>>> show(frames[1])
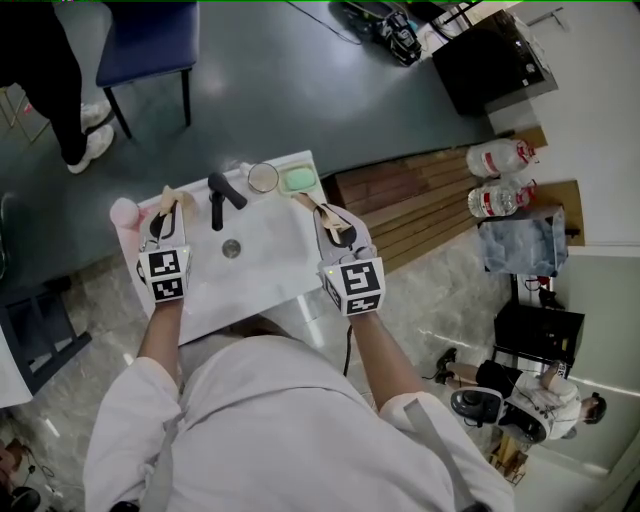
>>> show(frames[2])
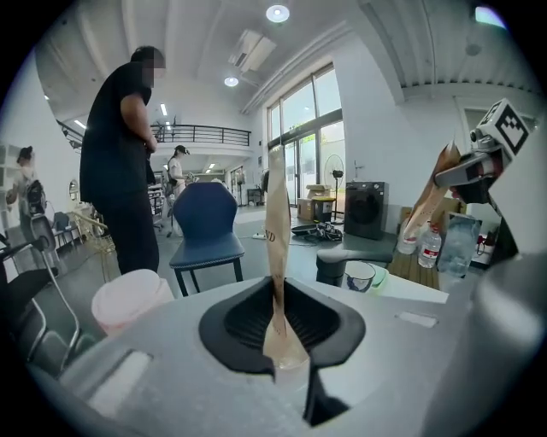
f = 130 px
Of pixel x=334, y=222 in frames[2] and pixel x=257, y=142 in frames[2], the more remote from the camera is pixel x=257, y=142 in frames[2].
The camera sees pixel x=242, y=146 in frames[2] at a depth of 5.63m.
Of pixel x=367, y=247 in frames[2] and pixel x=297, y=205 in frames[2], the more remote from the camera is pixel x=297, y=205 in frames[2].
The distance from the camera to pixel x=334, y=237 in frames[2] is 1.77m.
